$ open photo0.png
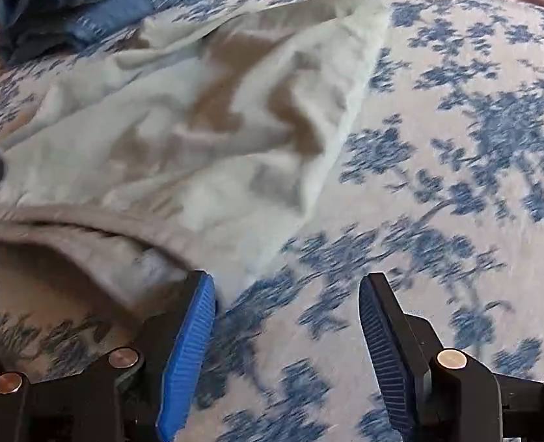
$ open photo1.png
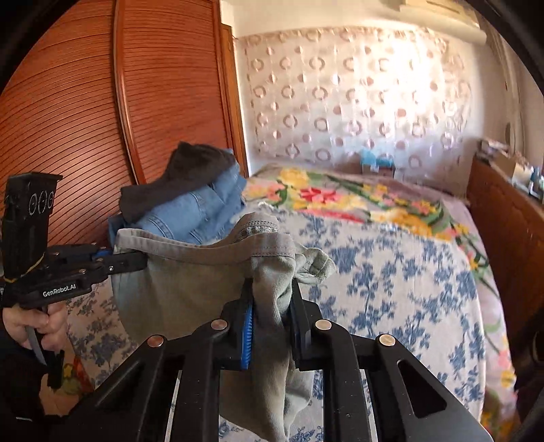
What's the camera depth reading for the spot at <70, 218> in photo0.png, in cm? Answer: 15.8 centimeters
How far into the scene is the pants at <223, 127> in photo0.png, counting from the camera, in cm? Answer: 20.1 centimeters
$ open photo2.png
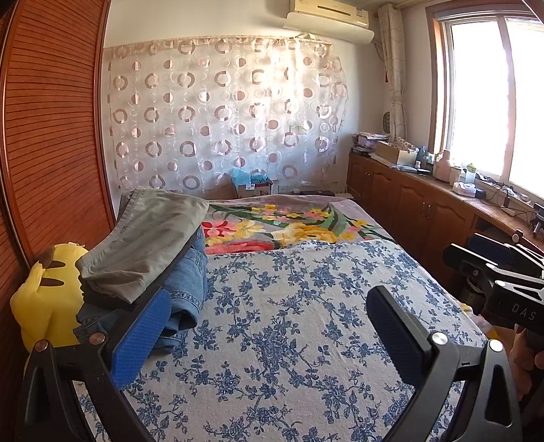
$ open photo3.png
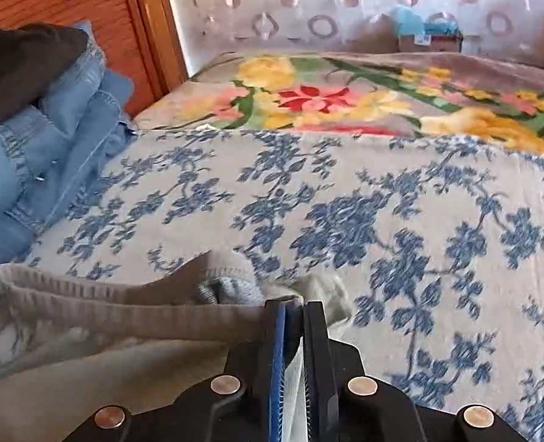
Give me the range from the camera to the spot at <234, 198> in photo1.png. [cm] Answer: 41.2 centimeters
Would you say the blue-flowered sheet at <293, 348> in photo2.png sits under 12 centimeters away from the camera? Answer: no
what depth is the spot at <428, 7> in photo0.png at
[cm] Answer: 32.0 centimeters
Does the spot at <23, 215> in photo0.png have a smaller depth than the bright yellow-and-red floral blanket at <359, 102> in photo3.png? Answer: yes
